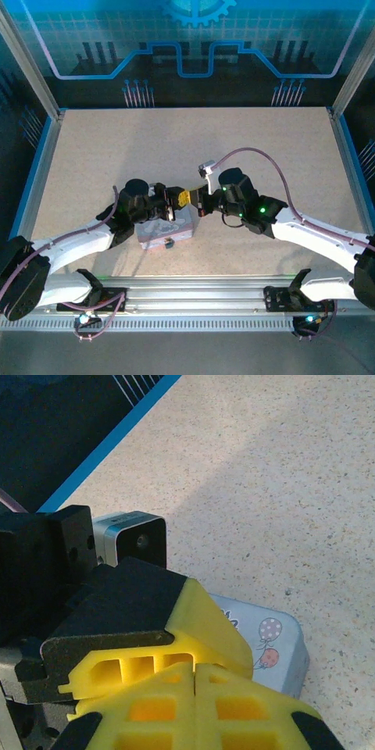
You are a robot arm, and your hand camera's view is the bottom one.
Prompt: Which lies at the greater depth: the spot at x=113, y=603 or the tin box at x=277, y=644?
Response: the tin box at x=277, y=644

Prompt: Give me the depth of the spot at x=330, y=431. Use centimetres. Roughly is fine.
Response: 38 cm

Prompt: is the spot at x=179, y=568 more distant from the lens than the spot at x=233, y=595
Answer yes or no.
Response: yes

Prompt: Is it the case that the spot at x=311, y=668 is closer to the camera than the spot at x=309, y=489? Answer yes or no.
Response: yes

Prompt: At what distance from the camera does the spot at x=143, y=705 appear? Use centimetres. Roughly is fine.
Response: 7 cm

